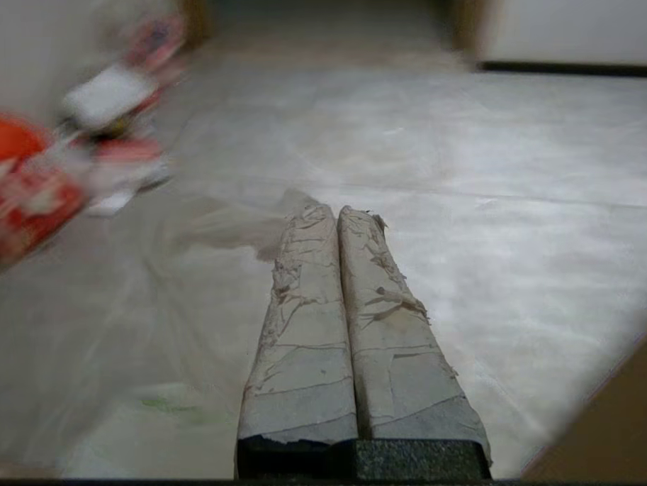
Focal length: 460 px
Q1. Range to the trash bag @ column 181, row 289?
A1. Along the camera's viewing axis, the trash bag @ column 181, row 289 is 0.99 metres out.

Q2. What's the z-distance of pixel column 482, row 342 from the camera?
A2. The camera sees pixel column 482, row 342 at a depth of 0.91 metres.

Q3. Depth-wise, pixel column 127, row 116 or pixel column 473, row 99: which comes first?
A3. When pixel column 127, row 116 and pixel column 473, row 99 are compared by distance to the camera, the closer is pixel column 127, row 116.

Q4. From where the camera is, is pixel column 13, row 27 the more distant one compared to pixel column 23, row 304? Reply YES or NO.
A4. YES.

